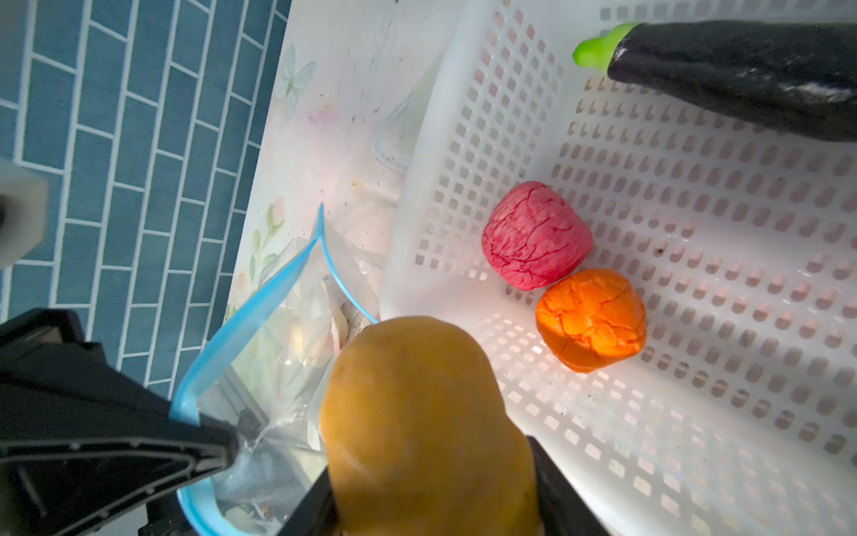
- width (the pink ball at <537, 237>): 6.2 cm
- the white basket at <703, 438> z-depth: 17.3 cm
